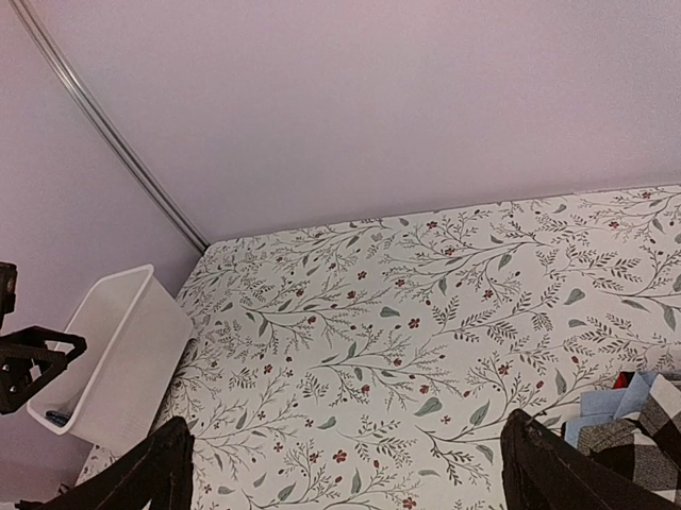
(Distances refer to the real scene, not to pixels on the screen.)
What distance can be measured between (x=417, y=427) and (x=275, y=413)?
206 millimetres

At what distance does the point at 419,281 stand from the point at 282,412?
27.4cm

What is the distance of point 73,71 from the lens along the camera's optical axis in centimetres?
61.9

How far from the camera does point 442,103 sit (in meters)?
0.490

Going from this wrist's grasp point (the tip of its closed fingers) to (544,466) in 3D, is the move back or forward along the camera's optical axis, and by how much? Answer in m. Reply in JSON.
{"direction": "back", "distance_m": 0.026}

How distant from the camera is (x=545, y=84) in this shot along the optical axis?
0.410 m

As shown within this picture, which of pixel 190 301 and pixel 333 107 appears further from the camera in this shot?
pixel 190 301

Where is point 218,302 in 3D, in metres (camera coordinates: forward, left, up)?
(0.722, 0.258, -0.103)

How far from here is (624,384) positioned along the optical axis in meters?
0.265

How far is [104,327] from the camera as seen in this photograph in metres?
0.681

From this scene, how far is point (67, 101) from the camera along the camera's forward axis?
629 mm

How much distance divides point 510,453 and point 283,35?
567 millimetres

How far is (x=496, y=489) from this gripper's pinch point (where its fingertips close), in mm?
304

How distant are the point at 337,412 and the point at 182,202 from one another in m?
0.679

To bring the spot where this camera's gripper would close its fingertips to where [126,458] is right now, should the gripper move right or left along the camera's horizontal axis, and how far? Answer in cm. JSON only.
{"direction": "left", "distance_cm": 5.3}

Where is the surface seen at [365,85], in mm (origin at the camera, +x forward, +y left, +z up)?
(507, -35, 252)

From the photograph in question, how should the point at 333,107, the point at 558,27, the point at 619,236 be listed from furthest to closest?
1. the point at 333,107
2. the point at 619,236
3. the point at 558,27

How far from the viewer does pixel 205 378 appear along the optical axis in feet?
1.896

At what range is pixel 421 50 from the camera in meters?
0.439

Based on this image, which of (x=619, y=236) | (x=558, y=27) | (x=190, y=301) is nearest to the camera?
(x=558, y=27)

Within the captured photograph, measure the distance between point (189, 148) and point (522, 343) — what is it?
2.349 feet

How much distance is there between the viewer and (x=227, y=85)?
0.572 m

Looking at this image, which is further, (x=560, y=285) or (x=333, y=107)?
(x=333, y=107)

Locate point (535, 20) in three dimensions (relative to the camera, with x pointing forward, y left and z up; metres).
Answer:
(0.352, -0.246, 0.296)

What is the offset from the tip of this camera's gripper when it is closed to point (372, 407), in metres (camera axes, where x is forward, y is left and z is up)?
(0.324, -0.036, -0.137)

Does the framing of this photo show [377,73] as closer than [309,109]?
Yes

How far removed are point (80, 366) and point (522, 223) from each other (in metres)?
0.888
